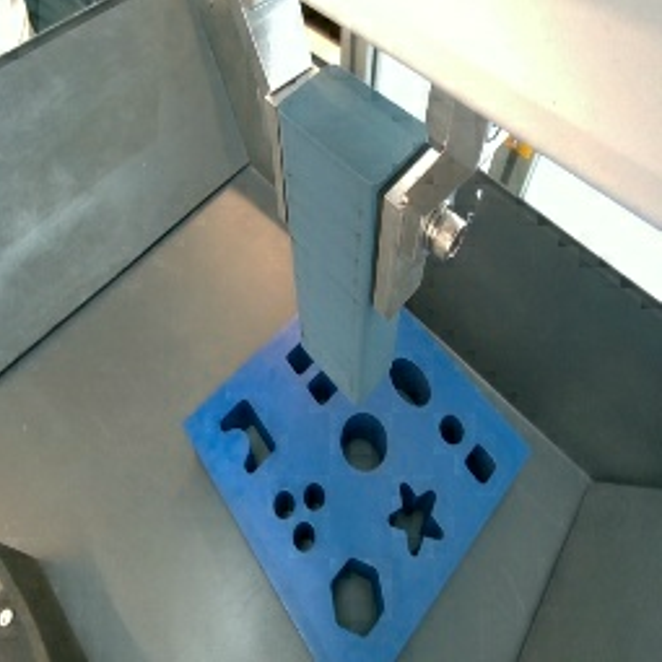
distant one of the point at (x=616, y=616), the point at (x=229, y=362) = The point at (x=229, y=362).
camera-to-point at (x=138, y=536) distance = 37.7 cm.
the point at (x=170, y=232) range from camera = 53.4 cm.
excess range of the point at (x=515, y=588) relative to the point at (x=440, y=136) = 26.6 cm.
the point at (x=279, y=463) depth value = 35.9 cm.
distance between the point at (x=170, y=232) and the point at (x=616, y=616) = 55.6 cm.
